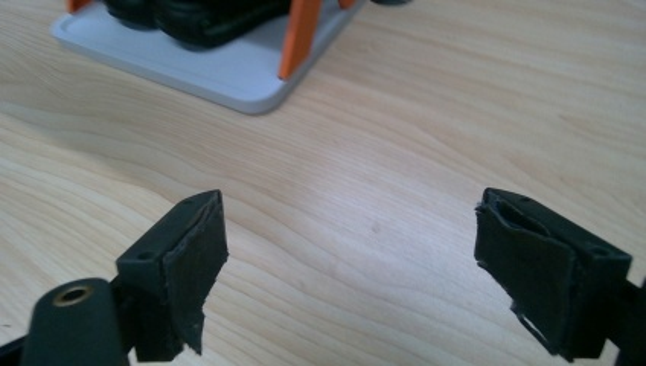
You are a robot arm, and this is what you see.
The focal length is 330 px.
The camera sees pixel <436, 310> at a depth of 168 millimeters.
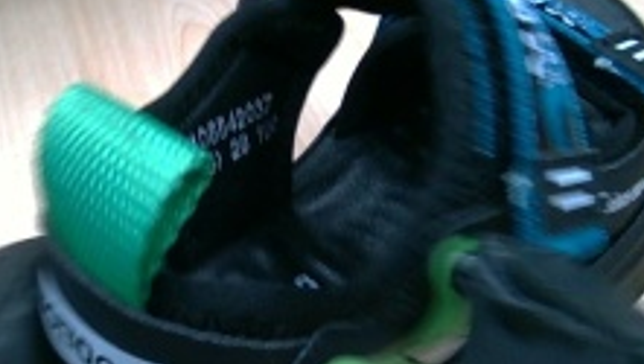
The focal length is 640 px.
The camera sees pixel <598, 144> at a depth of 125 millimeters.
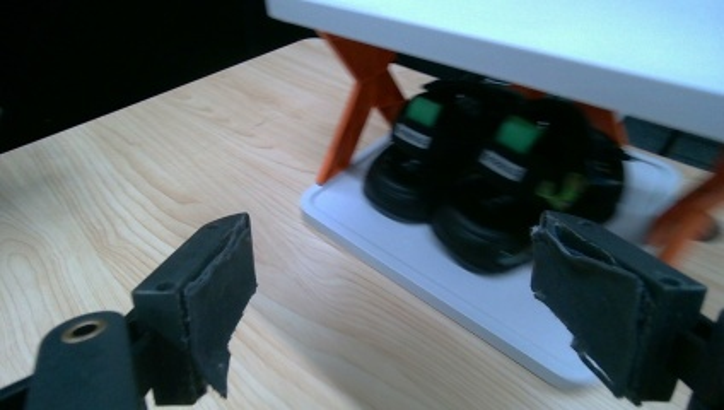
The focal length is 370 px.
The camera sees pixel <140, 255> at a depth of 285 millimeters.
